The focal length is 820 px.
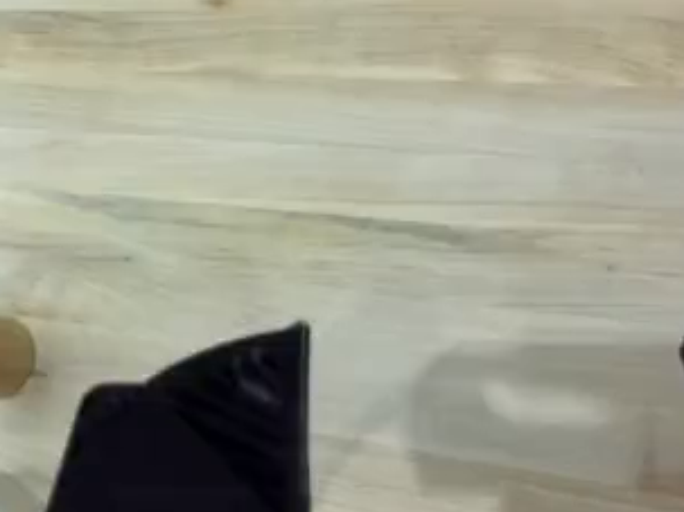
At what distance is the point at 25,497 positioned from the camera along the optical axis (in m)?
0.531

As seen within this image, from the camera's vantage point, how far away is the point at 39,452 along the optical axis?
21.54 inches

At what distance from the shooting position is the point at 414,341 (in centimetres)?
49.5

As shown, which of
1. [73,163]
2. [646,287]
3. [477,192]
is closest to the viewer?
[646,287]

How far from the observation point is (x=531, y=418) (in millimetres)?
468

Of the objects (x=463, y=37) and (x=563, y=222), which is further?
(x=463, y=37)

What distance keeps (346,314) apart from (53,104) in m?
0.277

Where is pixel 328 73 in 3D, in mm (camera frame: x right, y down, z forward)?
(-9, -120, 548)

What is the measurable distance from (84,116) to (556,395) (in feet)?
1.241

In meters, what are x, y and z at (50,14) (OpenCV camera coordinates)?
(-0.219, -0.181, 0.621)

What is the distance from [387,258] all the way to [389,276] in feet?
0.038

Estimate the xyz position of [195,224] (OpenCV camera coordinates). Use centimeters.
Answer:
(-9.9, -2.1, 55.1)

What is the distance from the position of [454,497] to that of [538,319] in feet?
0.373

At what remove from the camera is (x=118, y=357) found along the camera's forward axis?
0.546 metres

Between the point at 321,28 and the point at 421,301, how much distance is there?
198 millimetres

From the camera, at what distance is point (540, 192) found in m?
0.494

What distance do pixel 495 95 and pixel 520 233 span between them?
0.088 meters

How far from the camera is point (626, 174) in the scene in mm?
483

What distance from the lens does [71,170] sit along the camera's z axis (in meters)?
0.587

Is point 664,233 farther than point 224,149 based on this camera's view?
No

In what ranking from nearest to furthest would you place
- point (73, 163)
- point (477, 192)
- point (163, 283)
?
1. point (477, 192)
2. point (163, 283)
3. point (73, 163)

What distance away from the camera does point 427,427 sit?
0.482 meters

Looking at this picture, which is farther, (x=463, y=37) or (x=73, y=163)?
(x=73, y=163)
